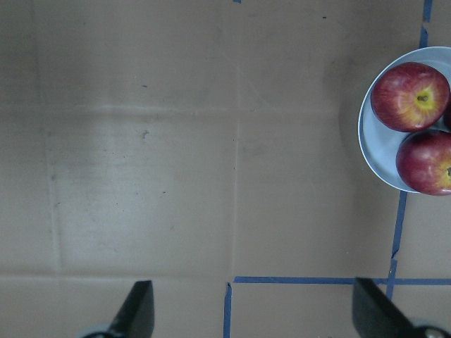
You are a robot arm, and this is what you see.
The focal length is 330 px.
| up-down alignment to the apple at pixel column 411, row 94, tool frame | up 4.7 inches |
| required lateral move for the apple at pixel column 411, row 94 | right |
| gripper approach offset of the apple at pixel column 411, row 94 | 8.1 inches |
